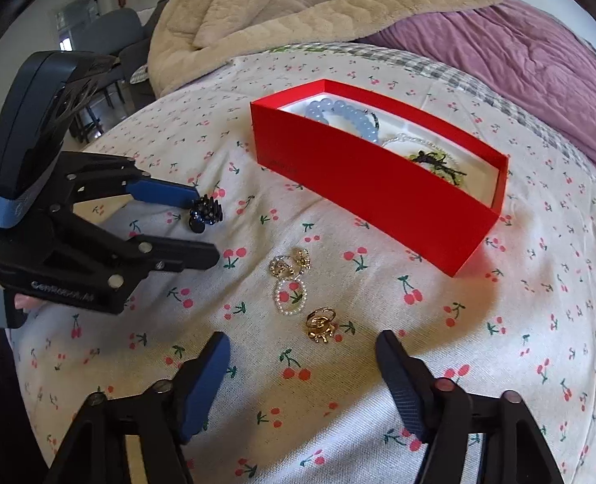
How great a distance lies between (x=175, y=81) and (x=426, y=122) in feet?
2.03

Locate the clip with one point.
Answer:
(205,213)

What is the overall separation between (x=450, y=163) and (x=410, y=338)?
12.8 centimetres

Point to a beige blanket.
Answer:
(261, 15)

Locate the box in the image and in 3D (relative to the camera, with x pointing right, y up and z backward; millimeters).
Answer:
(368, 184), at (42, 35, -145)

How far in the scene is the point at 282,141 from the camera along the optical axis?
0.17 m

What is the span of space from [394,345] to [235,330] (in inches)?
3.09

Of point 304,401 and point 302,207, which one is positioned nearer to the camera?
point 304,401

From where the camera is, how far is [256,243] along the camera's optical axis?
0.514 ft

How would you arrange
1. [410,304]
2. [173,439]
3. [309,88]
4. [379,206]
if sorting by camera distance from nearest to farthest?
[173,439], [410,304], [379,206], [309,88]

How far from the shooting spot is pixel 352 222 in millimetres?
162

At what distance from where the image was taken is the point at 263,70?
398 millimetres

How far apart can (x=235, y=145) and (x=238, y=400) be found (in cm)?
20.0

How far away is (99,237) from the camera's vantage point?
94 millimetres

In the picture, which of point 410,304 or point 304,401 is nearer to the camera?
point 304,401

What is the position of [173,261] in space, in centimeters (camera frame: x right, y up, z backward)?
(-6.6, -0.9, -12.4)

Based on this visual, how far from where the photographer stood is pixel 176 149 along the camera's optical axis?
0.23 m

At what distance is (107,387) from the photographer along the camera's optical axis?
0.10 metres

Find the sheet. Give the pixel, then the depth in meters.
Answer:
(468, 350), 0.096 meters

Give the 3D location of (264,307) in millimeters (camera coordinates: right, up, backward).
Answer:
(-18, -35, -131)

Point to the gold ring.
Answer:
[321, 325]

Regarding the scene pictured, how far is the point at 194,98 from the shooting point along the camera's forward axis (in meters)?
0.35
